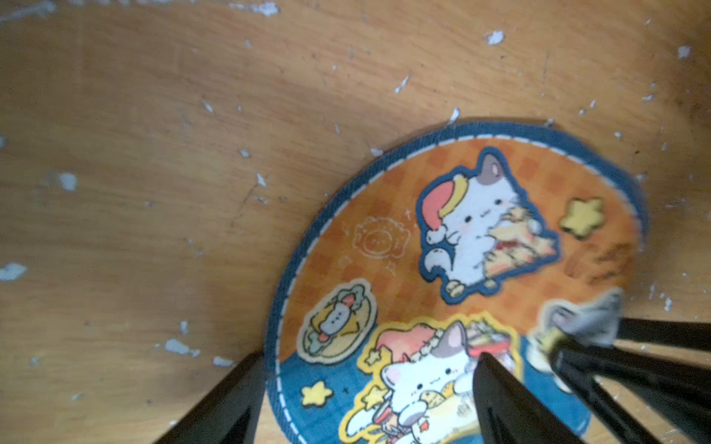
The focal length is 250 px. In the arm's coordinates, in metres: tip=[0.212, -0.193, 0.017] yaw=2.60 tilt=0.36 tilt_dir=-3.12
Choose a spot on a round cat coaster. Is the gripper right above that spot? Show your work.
Round cat coaster: at (475, 245)
Spot straight below the gripper: (355, 355)
Gap right in the picture ≈ 0.054 m
Gap up in the picture ≈ 0.036 m
Picture right, in the arm's axes = (cos(yaw), sin(yaw)) = (cos(2.60), sin(2.60)) = (-0.857, 0.516)
Picture up, in the arm's axes = (-sin(yaw), cos(yaw)) = (-0.516, -0.857)
Move = gap right * picture right + gap up * picture up = 0.054 * (-0.857, 0.516) + 0.036 * (-0.516, -0.857) = (-0.065, -0.003) m
New position = tip + move = (0.212, -0.193) + (-0.065, -0.003) = (0.147, -0.196) m
Distance to move = sqrt((-0.065)^2 + (-0.003)^2) = 0.065 m
Lined up (within 0.02 m)? 0.065 >= 0.02, so no
